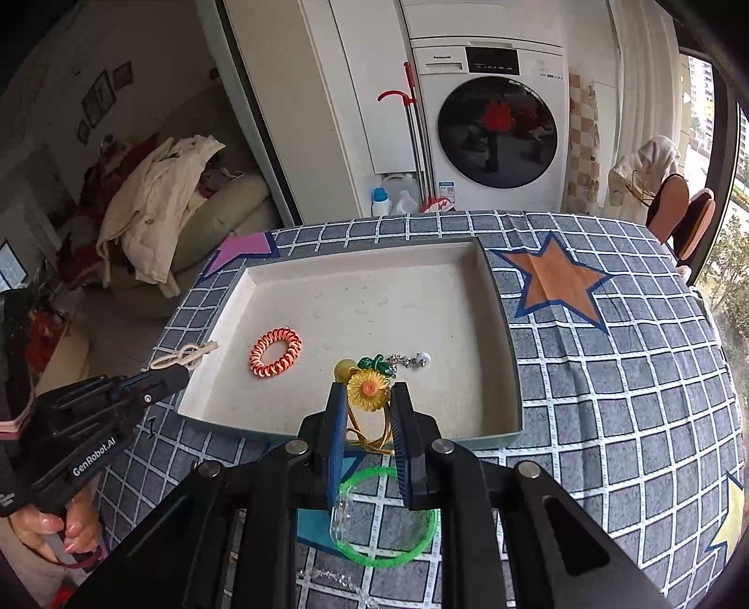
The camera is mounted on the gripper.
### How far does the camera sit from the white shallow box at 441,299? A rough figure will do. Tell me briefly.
28 centimetres.

